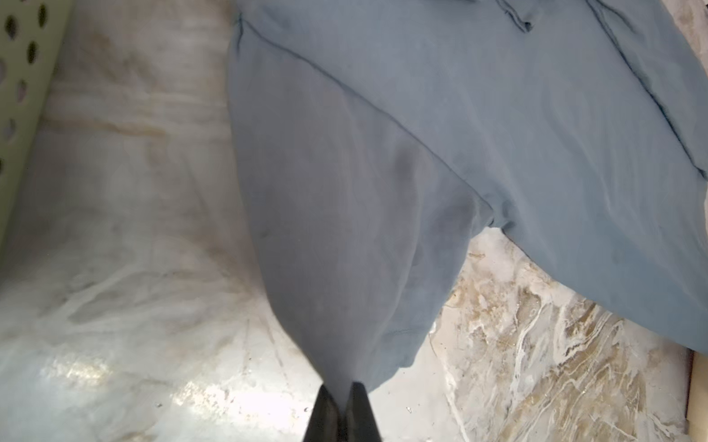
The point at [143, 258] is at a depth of 0.145m.
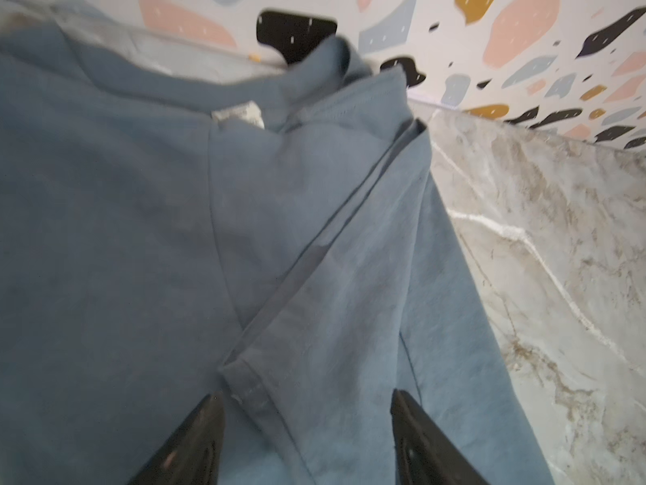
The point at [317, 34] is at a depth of 0.194m.
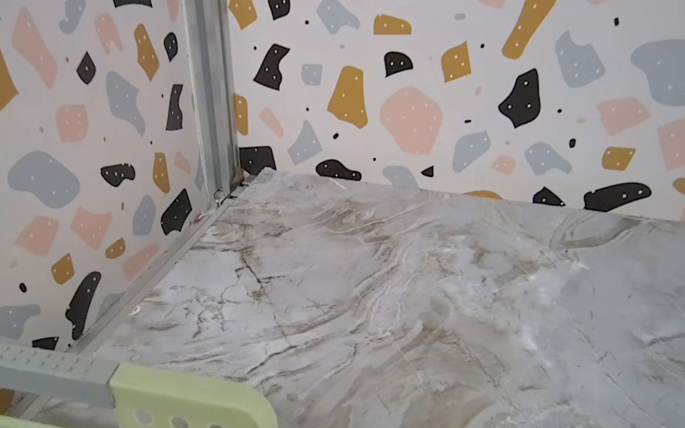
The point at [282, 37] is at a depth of 0.483m.
